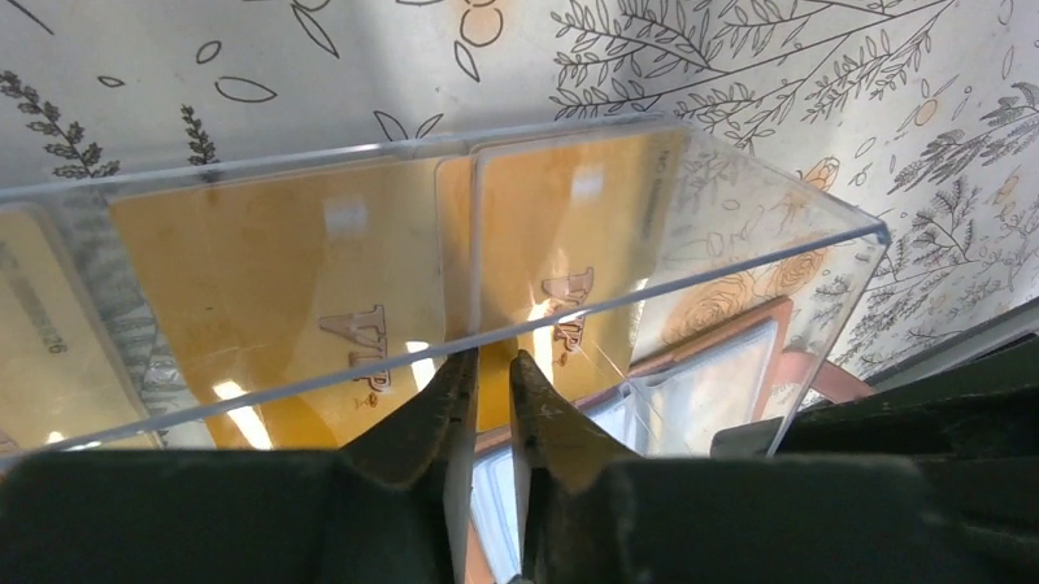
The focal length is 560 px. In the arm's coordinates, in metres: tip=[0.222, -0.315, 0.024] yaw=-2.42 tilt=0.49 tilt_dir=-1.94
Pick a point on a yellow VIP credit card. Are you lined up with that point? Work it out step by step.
Yellow VIP credit card: pixel (40, 383)
Where the gripper would land: (477, 337)
Gap right in the picture ≈ -0.094 m
Gap up in the picture ≈ 0.024 m (measured in the arm's xy plane; from this camera angle, the point appears below the landing spot)
Picture right, in the arm's axes = (cos(yaw), sin(yaw)) = (cos(-2.42), sin(-2.42)) = (-0.751, -0.661)
Picture up, in the arm's axes = (-sin(yaw), cos(yaw)) = (0.661, -0.751)
Move = gap right × picture right + gap up × picture up = -0.094 × (-0.751, -0.661) + 0.024 × (0.661, -0.751) = (0.086, 0.044) m
New position = tip + move = (0.222, -0.315) + (0.086, 0.044) = (0.308, -0.271) m
Length of the move = √(0.086² + 0.044²) = 0.097 m
Lined up (within 0.02 m)? 0.097 ≥ 0.02, so no
